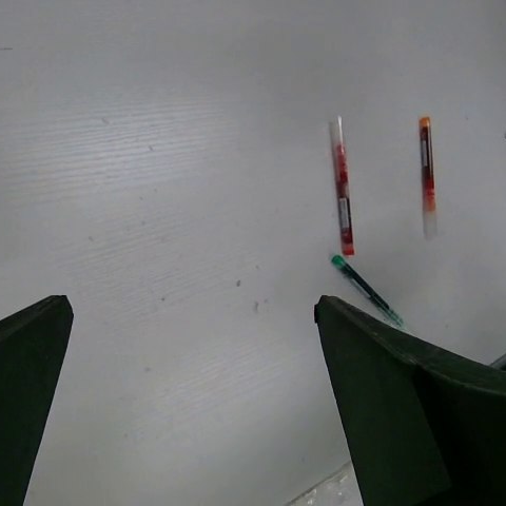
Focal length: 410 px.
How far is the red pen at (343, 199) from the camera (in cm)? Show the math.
True span ≈ 13.8 cm
Edge pixels: (336, 122), (349, 255)
Span in pixels = √((349 - 336)² + (255 - 122)²) = 134 px
Distance = focal length × true span / span in pixels = 410 × 13.8 / 134 = 42.2 cm
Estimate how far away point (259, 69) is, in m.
0.386
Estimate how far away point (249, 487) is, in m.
0.356
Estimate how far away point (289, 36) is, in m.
0.404
